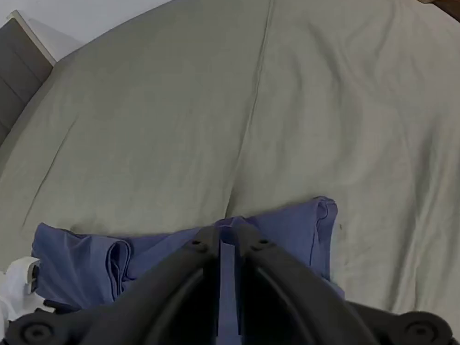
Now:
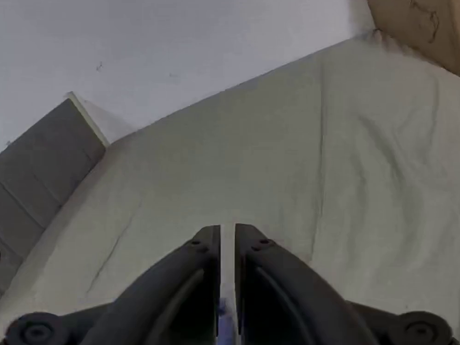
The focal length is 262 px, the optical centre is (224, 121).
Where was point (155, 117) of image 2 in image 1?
[102, 30]
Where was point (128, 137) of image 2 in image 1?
[75, 53]
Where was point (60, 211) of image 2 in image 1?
[8, 135]
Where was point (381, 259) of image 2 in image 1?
[312, 169]
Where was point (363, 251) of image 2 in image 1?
[294, 159]
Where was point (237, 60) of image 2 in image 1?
out of view
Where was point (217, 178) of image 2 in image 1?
[153, 84]
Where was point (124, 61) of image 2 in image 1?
out of view
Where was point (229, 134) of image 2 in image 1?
[170, 41]
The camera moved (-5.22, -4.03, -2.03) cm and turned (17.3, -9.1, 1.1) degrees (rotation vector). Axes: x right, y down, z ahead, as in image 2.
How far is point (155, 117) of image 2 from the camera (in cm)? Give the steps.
Match in image 1: (102, 30)
Lens distortion: too large to triangulate
Depth by eye ~ 132.7 cm
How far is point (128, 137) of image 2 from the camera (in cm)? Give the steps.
Match in image 1: (75, 53)
Lens distortion: too large to triangulate
Depth by eye ~ 133.6 cm
